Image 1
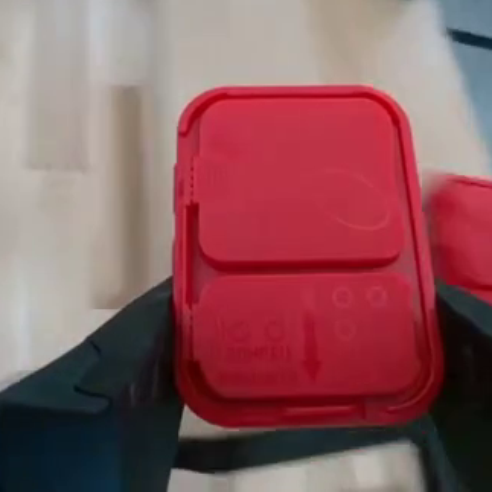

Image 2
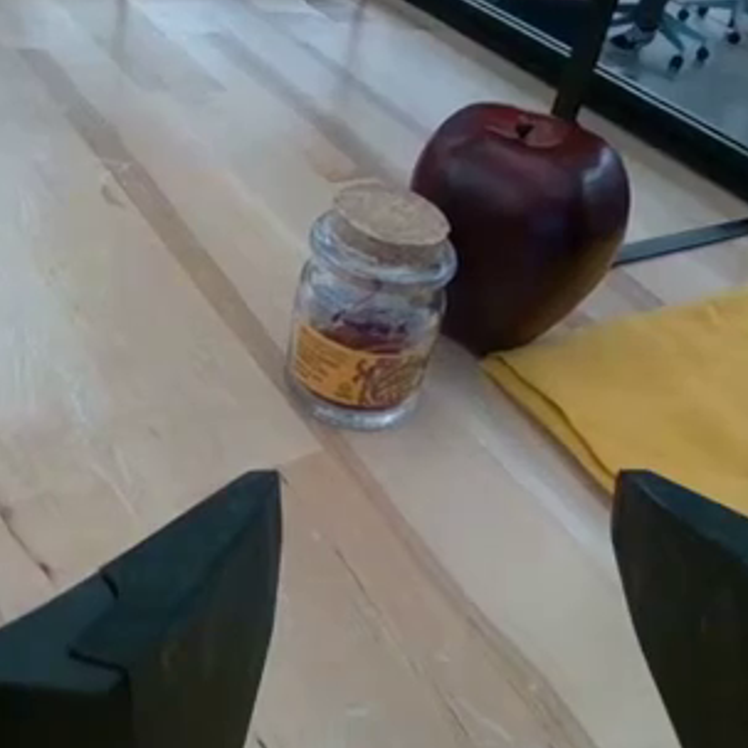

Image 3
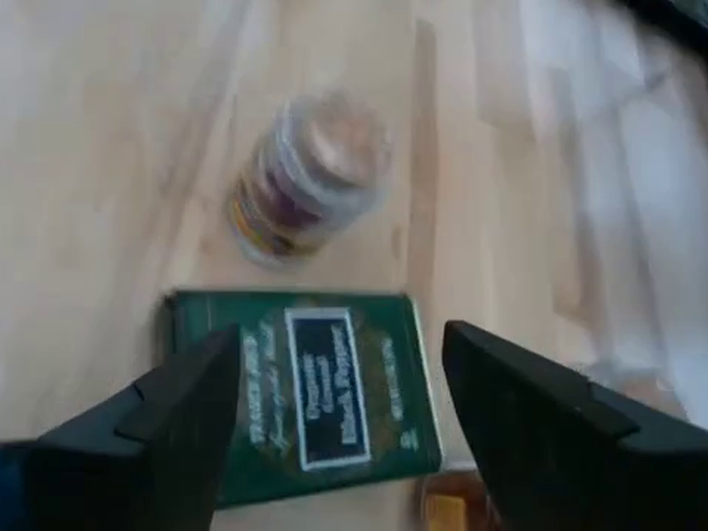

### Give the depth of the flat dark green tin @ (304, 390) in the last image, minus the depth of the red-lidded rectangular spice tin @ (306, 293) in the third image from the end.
4.4 centimeters

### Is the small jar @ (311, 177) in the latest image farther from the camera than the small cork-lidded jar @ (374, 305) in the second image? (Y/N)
N

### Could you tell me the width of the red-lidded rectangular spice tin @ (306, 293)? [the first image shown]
4.6 centimeters

